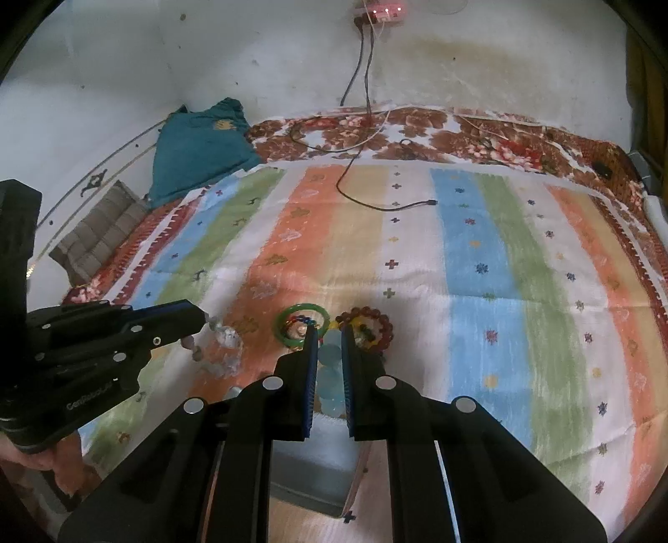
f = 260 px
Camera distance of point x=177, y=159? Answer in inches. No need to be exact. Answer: 29
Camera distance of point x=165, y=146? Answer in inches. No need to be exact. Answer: 31
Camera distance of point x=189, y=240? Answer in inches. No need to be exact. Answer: 21
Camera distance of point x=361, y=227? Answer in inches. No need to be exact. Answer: 18
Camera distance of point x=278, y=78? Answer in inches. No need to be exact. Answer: 31
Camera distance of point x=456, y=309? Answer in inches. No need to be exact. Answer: 12
